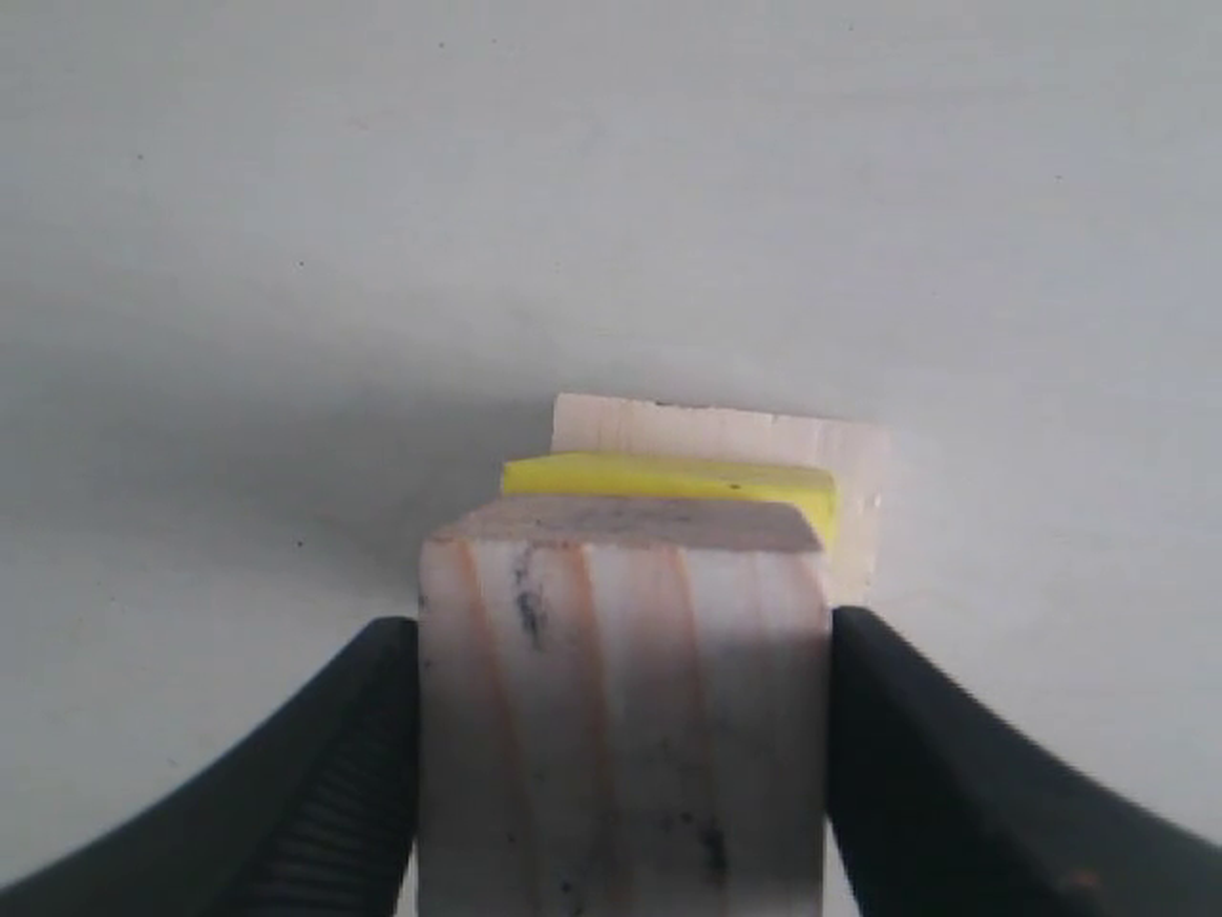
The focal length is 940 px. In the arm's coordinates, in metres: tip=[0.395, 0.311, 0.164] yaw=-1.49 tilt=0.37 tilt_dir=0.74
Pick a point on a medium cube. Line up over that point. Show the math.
Medium cube: pixel (627, 707)
Where the gripper would land: (619, 686)
Gap right in the image ≈ 0.003 m
Gap up in the image ≈ 0.002 m
Image right, in the arm's axes = (cos(yaw), sin(yaw)) = (cos(-1.49), sin(-1.49)) = (0.081, -0.997)
Image up, in the arm's axes = (-sin(yaw), cos(yaw)) = (0.997, 0.081)
Move = gap right × image right + gap up × image up = 0.003 × (0.081, -0.997) + 0.002 × (0.997, 0.081) = (0.002, -0.003) m
Goal = tip + move = (0.395, 0.311) + (0.002, -0.003) = (0.397, 0.308) m
Distance to move = √(0.002² + (-0.003)²) = 0.004 m
Lined up to begin with (within 0.02 m)? 0.004 < 0.02, so yes
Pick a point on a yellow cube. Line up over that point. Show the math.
Yellow cube: pixel (669, 480)
Where the gripper would land: (619, 686)
Gap right in the image ≈ -0.001 m
Gap up in the image ≈ 0.020 m
Image right, in the arm's axes = (cos(yaw), sin(yaw)) = (cos(-1.49), sin(-1.49)) = (0.081, -0.997)
Image up, in the arm's axes = (-sin(yaw), cos(yaw)) = (0.997, 0.081)
Move = gap right × image right + gap up × image up = -0.001 × (0.081, -0.997) + 0.020 × (0.997, 0.081) = (0.020, 0.003) m
Goal = tip + move = (0.395, 0.311) + (0.020, 0.003) = (0.415, 0.314) m
Distance to move = √(0.020² + 0.003²) = 0.02022 m
Lined up to begin with (within 0.02 m)? 0.02022 ≥ 0.02, so no
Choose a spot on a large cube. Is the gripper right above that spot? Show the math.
Large cube: pixel (862, 499)
Where the gripper would land: (619, 686)
Gap right in the image ≈ 0.035 m
Gap up in the image ≈ 0.011 m
Image right, in the arm's axes = (cos(yaw), sin(yaw)) = (cos(-1.49), sin(-1.49)) = (0.081, -0.997)
Image up, in the arm's axes = (-sin(yaw), cos(yaw)) = (0.997, 0.081)
Move = gap right × image right + gap up × image up = 0.035 × (0.081, -0.997) + 0.011 × (0.997, 0.081) = (0.014, -0.034) m
Goal = tip + move = (0.395, 0.311) + (0.014, -0.034) = (0.409, 0.277) m
Distance to move = √(0.014² + (-0.034)²) = 0.037 m
Lined up (within 0.02 m)? 0.037 ≥ 0.02, so no
